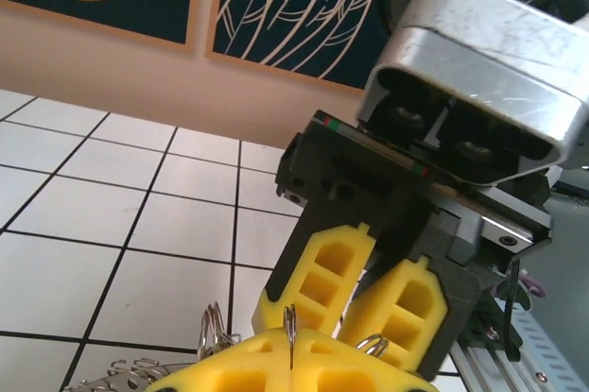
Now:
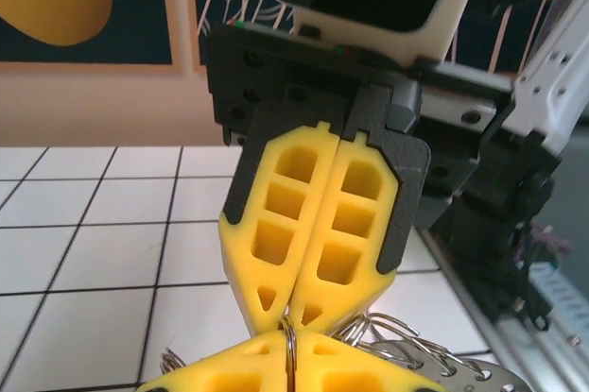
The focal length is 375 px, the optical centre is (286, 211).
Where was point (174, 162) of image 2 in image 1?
[166, 139]
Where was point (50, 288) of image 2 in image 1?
[7, 227]
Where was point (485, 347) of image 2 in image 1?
[453, 370]
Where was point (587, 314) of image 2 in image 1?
[554, 356]
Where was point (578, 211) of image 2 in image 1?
[551, 262]
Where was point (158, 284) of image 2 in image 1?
[127, 246]
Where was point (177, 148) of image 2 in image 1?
[171, 127]
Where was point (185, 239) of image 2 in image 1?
[165, 210]
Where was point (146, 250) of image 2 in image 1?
[120, 212]
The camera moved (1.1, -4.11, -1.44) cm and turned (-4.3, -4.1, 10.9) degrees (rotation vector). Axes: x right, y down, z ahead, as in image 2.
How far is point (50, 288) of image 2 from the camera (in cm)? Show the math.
Same point in image 1: (7, 227)
Lens distortion: small
With the camera's turn undone = (7, 227) rotated by (4.3, 4.1, -10.9) degrees = (53, 246)
Disparity in y = 246 - 288 = -42 px
Pixels from centre = 246 - 211 = 35 px
Depth = (focal length * move down - pixels from centre * move ahead) / disparity = (375 * (-4.11) - 35 * (-1.44)) / (-42) = (-1541.25 - (-50.4)) / (-42) = -1490.85 / (-42) = 35.5 cm
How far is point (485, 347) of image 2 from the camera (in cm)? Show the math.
Same point in image 1: (453, 370)
Lens distortion: small
With the camera's turn undone = (453, 370) rotated by (4.3, 4.1, -10.9) degrees = (506, 306)
Disparity in y = 306 - 347 = -41 px
Pixels from centre = 306 - 211 = 95 px
Depth = (focal length * move down - pixels from centre * move ahead) / disparity = (375 * (-4.11) - 95 * (-1.44)) / (-41) = (-1541.25 - (-136.8)) / (-41) = -1404.45 / (-41) = 34.3 cm
